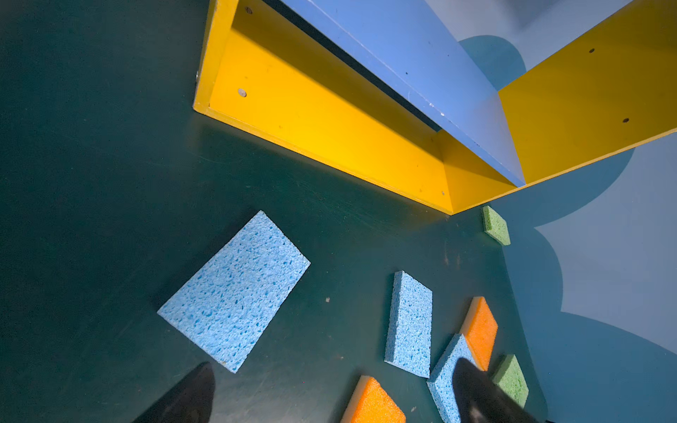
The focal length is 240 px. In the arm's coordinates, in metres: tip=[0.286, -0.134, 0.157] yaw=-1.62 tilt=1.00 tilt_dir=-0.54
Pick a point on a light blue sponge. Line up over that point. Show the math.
Light blue sponge: at (440, 386)
Where the gripper would land: (233, 351)
Gap right in the image: about 0.292 m
Gap up in the image: about -0.056 m
Image right, in the arm's axes = (cos(yaw), sin(yaw)) = (cos(-1.62), sin(-1.62)) = (-0.049, -0.999)
Image up, in the arm's axes = (-sin(yaw), cos(yaw)) = (0.999, -0.049)
Move = gap right * image right + gap up * image up = 0.292 * (-0.049, -0.999) + (-0.056) * (0.999, -0.049) = (-0.070, -0.289) m
New position = tip + move = (0.286, -0.134) + (-0.070, -0.289) = (0.216, -0.423) m
Length of the move = sqrt((-0.070)^2 + (-0.289)^2) = 0.297 m
Lined up before moving (within 0.02 m)? 0.297 >= 0.02, so no
